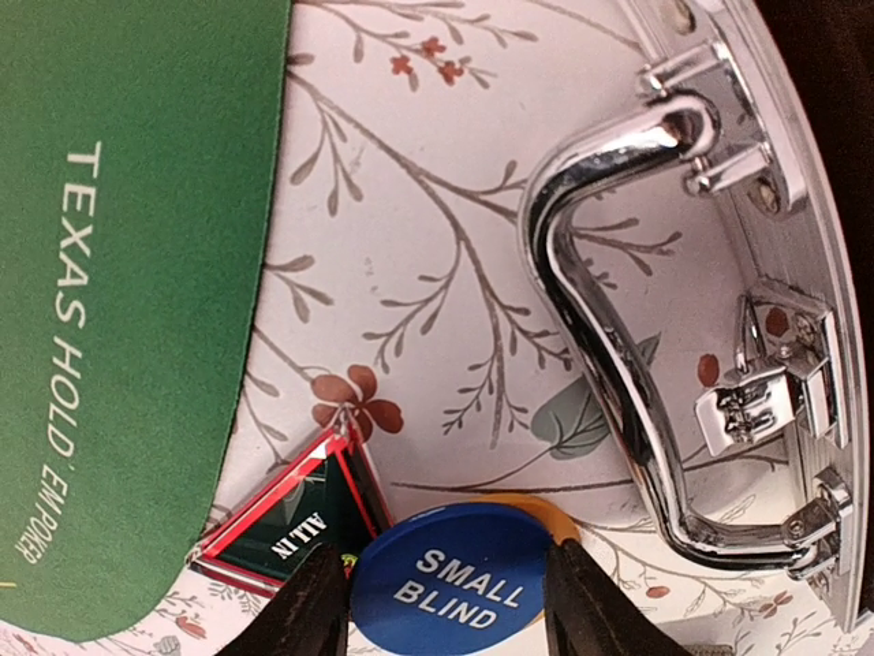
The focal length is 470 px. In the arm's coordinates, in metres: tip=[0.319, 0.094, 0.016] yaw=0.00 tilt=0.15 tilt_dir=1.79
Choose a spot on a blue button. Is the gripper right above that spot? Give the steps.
Blue button: pixel (447, 584)
Where the gripper would land: (445, 563)
Offset right in the image ≈ 0.000 m
Offset up in the image ≈ 0.000 m
Image right, in the arm's axes = (cos(yaw), sin(yaw)) = (cos(0.00), sin(0.00)) = (1.000, 0.000)
Image up, in the arm's axes = (-sin(yaw), cos(yaw)) = (0.000, 1.000)
Move = offset right × image right + offset up × image up = 0.000 × (1.000, 0.000) + 0.000 × (0.000, 1.000) = (0.000, 0.000) m
New position = tip + move = (0.319, 0.094) + (0.000, 0.000) = (0.319, 0.094) m
Length of the move = √(0.000² + 0.000²) = 0.000 m
Lined up (within 0.02 m)? 0.000 < 0.02, so yes
